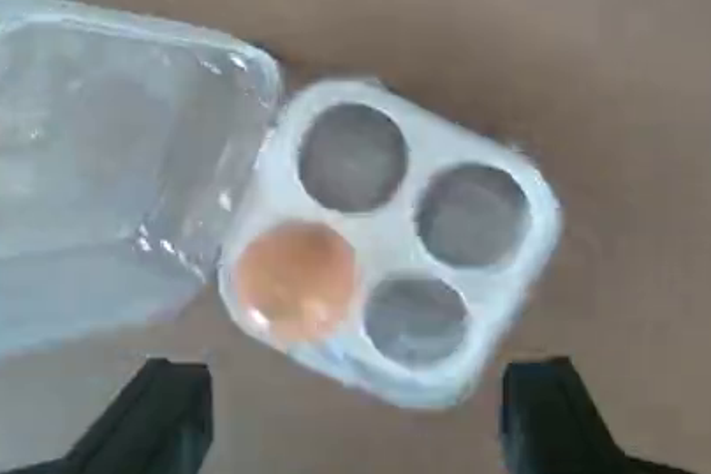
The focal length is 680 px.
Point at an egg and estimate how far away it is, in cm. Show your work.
Position in the image: (296, 274)
Endpoints: (236, 281), (354, 281)
Apparent size = 354 − 236 = 118 px
True size ≈ 4.0 cm
Depth = focal length × true size ÷ apparent size = 680 × 4.0 ÷ 118 = 23.1 cm
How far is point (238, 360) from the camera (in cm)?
29.4
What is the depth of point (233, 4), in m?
0.256
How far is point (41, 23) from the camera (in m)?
0.158
